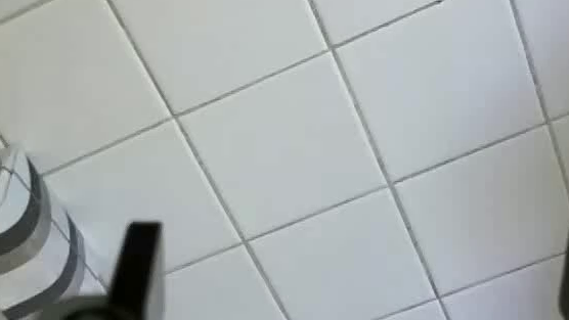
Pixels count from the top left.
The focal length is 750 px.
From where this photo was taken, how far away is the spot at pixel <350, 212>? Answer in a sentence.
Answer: I'd say 0.542 metres.
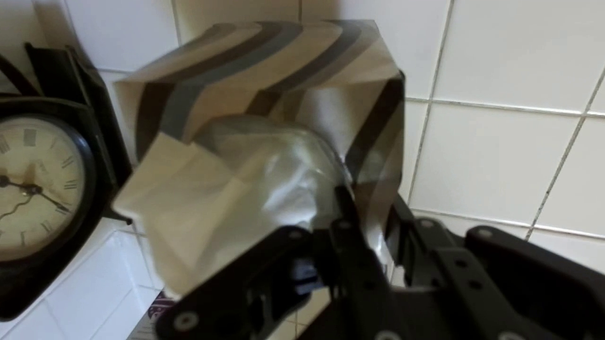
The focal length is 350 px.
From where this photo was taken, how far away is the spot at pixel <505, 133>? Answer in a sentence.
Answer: I'd say 0.286 metres.
